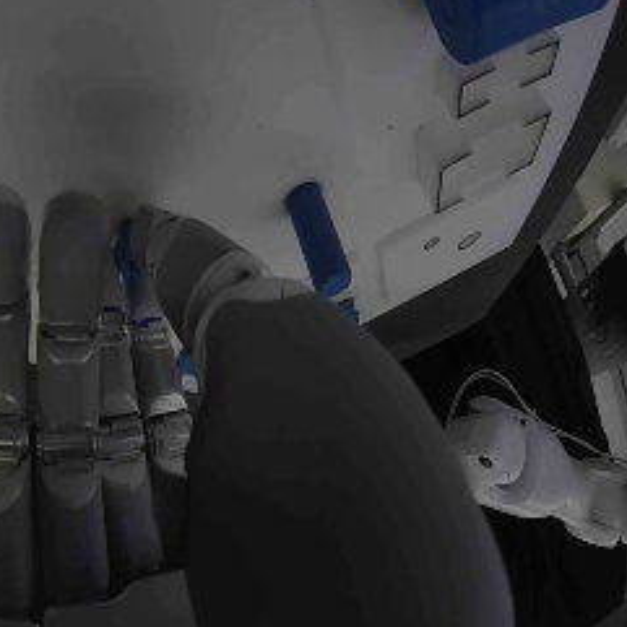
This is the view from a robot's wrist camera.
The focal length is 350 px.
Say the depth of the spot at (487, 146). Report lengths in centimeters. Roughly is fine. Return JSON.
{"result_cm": 16}
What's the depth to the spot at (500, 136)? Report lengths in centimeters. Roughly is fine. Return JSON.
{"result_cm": 16}
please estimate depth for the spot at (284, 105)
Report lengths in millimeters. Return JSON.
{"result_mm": 110}
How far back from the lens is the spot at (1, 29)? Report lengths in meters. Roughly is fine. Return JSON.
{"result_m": 0.05}
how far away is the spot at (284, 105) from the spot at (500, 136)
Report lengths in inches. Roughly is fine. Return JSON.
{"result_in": 5}
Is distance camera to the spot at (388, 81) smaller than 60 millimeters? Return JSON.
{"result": false}
